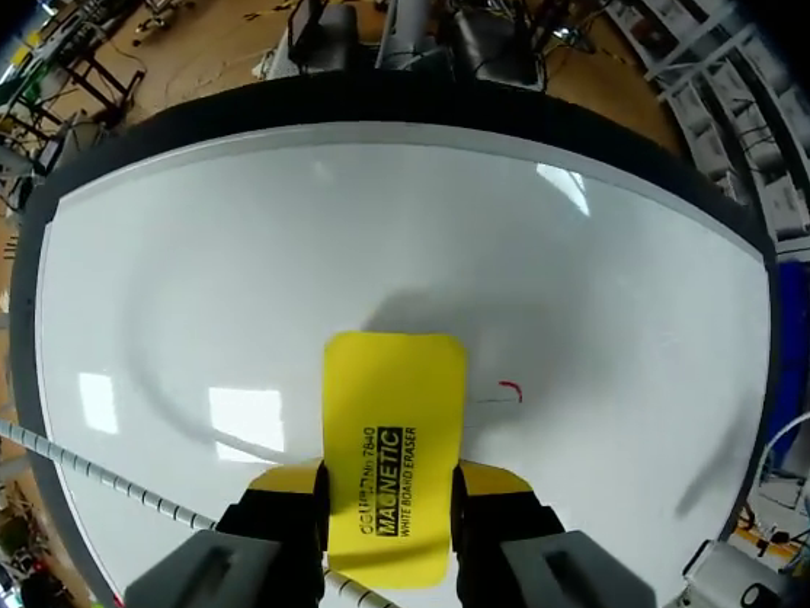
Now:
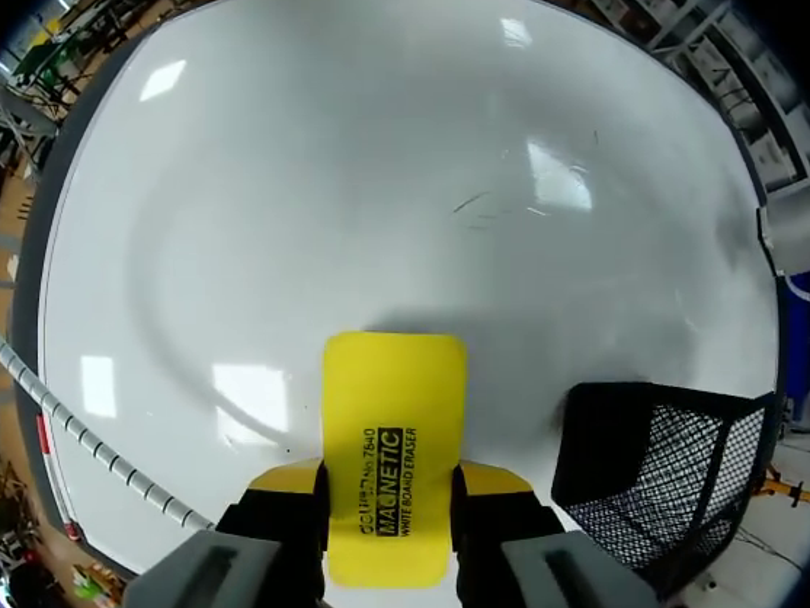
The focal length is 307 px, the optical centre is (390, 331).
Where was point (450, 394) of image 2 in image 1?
moved
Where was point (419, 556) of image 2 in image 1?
moved
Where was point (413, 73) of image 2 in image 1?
hidden
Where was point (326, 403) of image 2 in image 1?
moved
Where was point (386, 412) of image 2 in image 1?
moved
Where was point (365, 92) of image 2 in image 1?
hidden
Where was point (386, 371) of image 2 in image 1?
moved
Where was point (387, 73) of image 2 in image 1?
hidden
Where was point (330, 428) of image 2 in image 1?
moved
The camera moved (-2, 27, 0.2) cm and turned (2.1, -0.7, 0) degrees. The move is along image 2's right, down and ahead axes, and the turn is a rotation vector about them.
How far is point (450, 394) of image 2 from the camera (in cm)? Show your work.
In image 1: it moved, so can't triangulate
Depth by eye ≈ 9.6 cm
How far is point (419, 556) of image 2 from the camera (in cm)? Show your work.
In image 1: it moved, so can't triangulate
Depth by eye ≈ 8.9 cm
